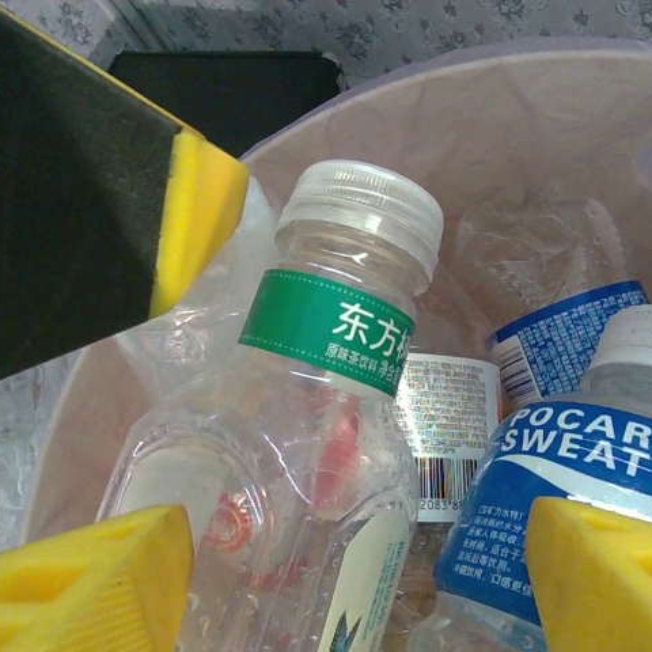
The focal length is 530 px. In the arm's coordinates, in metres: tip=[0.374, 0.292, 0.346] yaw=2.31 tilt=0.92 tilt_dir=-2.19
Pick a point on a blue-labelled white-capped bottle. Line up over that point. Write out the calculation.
Blue-labelled white-capped bottle: at (599, 476)
Going straight down, the gripper lands at: (391, 536)
Offset right in the picture ≈ 0.043 m
Offset up in the picture ≈ 0.008 m
Picture right, in the arm's axes = (cos(yaw), sin(yaw)) = (cos(2.31), sin(2.31)) = (-0.674, 0.739)
Picture up, in the arm's axes = (-sin(yaw), cos(yaw)) = (-0.739, -0.674)
Move = offset right · picture right + offset up · picture up = 0.043 · (-0.674, 0.739) + 0.008 · (-0.739, -0.674) = (-0.035, 0.026) m
Goal = tip + move = (0.374, 0.292) + (-0.035, 0.026) = (0.339, 0.318) m
Distance to move = √((-0.035)² + 0.026²) = 0.044 m
Lined up to begin with (within 0.02 m)? 0.044 ≥ 0.02, so no
